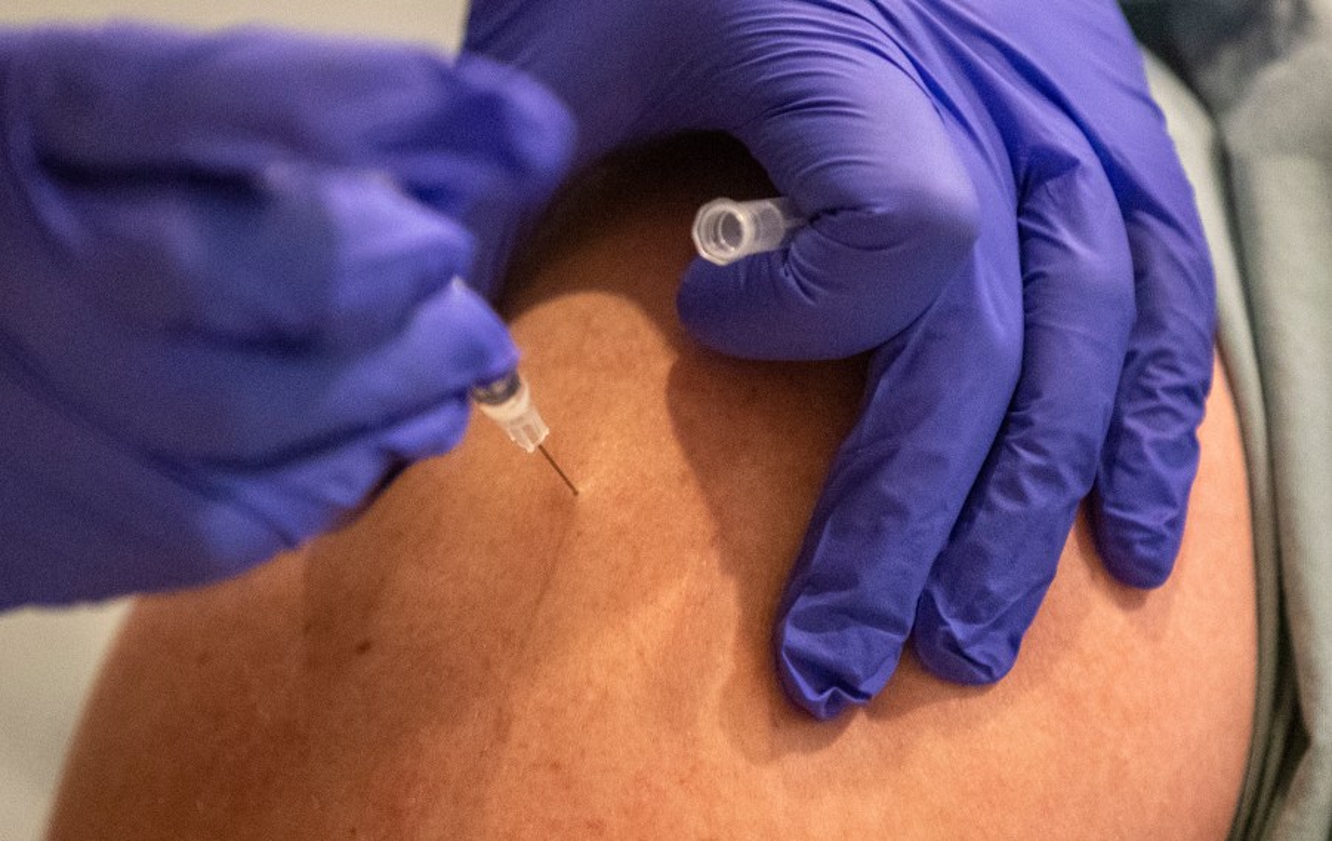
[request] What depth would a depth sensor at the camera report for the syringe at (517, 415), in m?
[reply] 0.203 m
